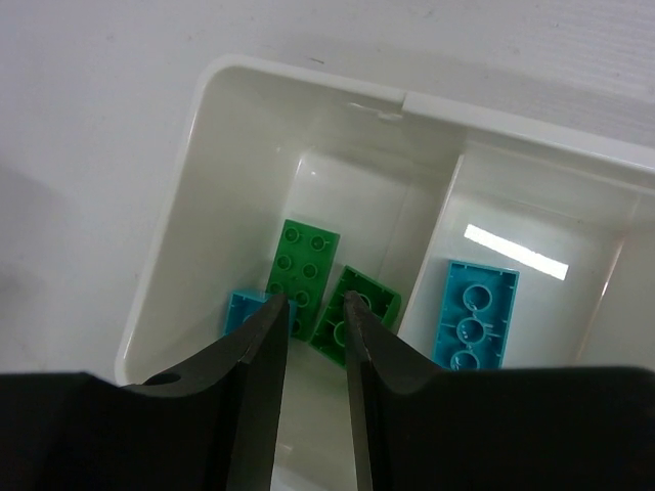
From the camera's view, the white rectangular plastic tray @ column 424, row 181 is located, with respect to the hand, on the right.
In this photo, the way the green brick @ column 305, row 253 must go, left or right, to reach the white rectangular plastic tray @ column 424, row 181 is right.
